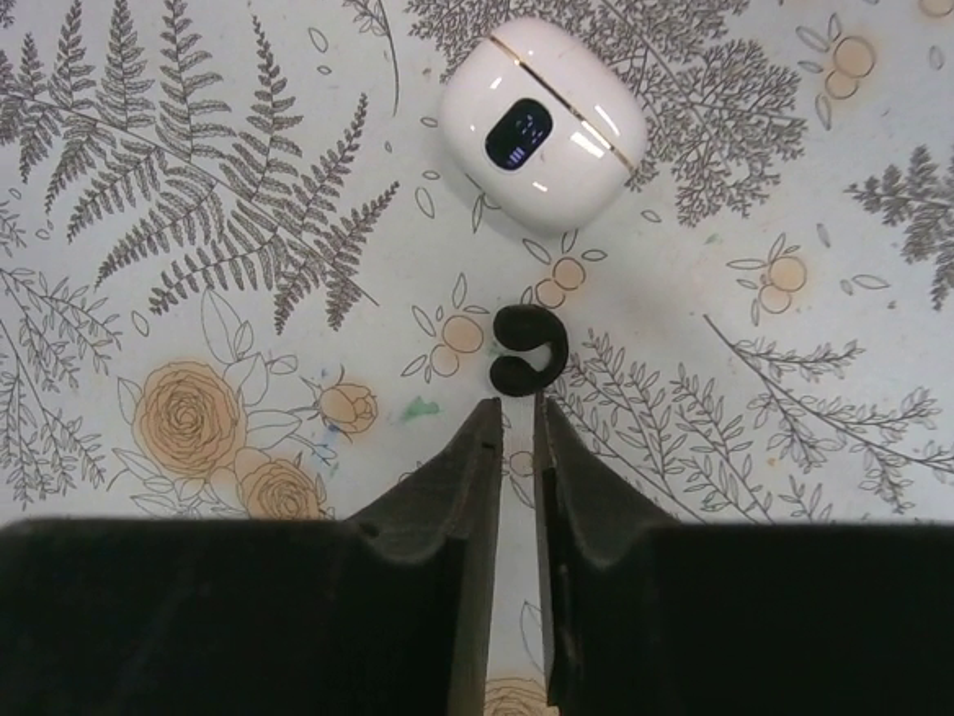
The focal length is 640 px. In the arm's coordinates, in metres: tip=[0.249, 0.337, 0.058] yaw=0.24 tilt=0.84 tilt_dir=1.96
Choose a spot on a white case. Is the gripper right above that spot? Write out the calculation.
White case: pixel (593, 147)
Going straight down, the gripper lands at: (541, 389)
Gap right in the image ≈ 0.016 m
Gap up in the image ≈ 0.065 m
Image right, in the arm's axes = (cos(yaw), sin(yaw)) = (cos(0.24), sin(0.24)) = (0.971, 0.238)
Image up, in the arm's axes = (-sin(yaw), cos(yaw)) = (-0.238, 0.971)
Move = gap right × image right + gap up × image up = 0.016 × (0.971, 0.238) + 0.065 × (-0.238, 0.971) = (0.000, 0.067) m
Target = tip + move = (0.249, 0.337) + (0.000, 0.067) = (0.249, 0.404) m
Distance to move = √(0.000² + 0.067²) = 0.067 m
Lined up (within 0.02 m)? 0.067 ≥ 0.02, so no
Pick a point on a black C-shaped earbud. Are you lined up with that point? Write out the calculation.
Black C-shaped earbud: pixel (525, 327)
Going straight down, the gripper lands at: (541, 389)
Gap right in the image ≈ -0.005 m
Gap up in the image ≈ 0.019 m
Image right, in the arm's axes = (cos(yaw), sin(yaw)) = (cos(0.24), sin(0.24)) = (0.971, 0.238)
Image up, in the arm's axes = (-sin(yaw), cos(yaw)) = (-0.238, 0.971)
Move = gap right × image right + gap up × image up = -0.005 × (0.971, 0.238) + 0.019 × (-0.238, 0.971) = (-0.009, 0.017) m
Target = tip + move = (0.249, 0.337) + (-0.009, 0.017) = (0.240, 0.354) m
Distance to move = √((-0.009)² + 0.017²) = 0.019 m
Lined up (within 0.02 m)? 0.019 < 0.02, so yes
